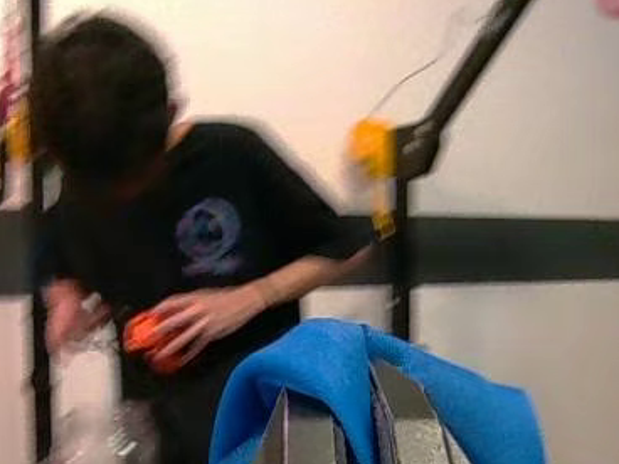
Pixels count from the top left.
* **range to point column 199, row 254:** 106.9 centimetres
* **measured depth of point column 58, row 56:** 92.9 centimetres
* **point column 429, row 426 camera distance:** 8.4 centimetres
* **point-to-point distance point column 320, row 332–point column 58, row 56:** 92.2 centimetres
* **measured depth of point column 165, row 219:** 106.1 centimetres
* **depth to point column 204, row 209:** 107.1 centimetres
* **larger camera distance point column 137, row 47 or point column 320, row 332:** point column 137, row 47
